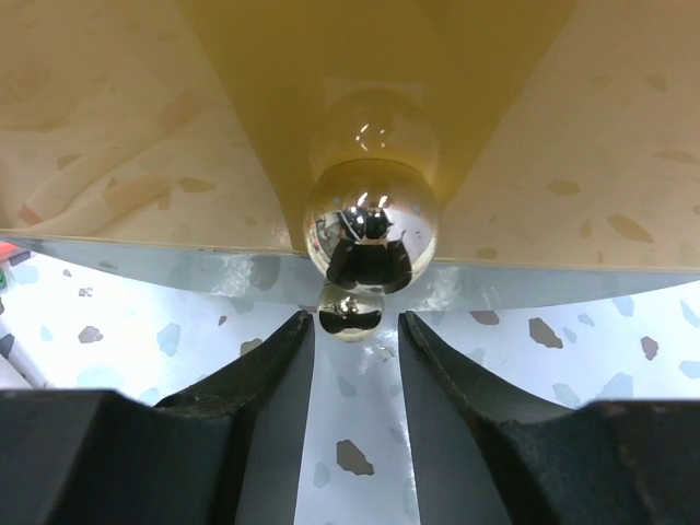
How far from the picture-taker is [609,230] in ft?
0.439

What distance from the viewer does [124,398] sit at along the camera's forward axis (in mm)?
38

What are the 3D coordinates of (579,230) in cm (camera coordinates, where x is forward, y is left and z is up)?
(13.5, -6.9, 1.2)

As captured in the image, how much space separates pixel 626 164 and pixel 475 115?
46 mm

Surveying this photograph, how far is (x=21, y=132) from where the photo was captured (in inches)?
4.47

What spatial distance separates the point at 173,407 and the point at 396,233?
0.059m

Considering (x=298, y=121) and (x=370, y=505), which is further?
(x=370, y=505)

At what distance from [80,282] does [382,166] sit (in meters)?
0.176

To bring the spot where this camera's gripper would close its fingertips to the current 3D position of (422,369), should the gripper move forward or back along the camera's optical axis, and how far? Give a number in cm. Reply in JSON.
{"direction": "back", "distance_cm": 5.4}

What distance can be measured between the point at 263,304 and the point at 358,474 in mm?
88

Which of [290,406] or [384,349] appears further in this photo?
[384,349]

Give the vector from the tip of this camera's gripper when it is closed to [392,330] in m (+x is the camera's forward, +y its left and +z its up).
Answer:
(0.056, -0.017, -0.011)

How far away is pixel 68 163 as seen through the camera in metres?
0.121

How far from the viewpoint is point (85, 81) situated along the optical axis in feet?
0.337

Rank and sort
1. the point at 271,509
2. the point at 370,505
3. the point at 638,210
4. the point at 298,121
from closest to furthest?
the point at 271,509 → the point at 298,121 → the point at 638,210 → the point at 370,505

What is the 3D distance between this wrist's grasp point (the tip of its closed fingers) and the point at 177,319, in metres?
0.100

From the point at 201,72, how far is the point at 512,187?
0.085 m

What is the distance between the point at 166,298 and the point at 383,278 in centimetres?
13.9

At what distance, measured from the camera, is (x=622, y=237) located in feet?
0.447

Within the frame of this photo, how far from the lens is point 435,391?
0.276 ft

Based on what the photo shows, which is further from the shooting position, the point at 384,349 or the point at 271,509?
the point at 384,349

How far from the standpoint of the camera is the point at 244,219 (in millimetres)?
134

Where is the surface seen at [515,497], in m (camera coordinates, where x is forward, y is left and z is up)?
(0.049, -0.018, -0.026)

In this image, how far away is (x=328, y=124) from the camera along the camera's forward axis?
0.336 ft

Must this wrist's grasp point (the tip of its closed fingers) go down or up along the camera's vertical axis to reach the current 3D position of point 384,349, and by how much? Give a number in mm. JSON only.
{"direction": "down", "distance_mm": 20}

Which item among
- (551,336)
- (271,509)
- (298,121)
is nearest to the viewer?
(271,509)

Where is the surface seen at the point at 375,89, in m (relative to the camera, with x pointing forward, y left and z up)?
(0.095, -0.004, 0.040)
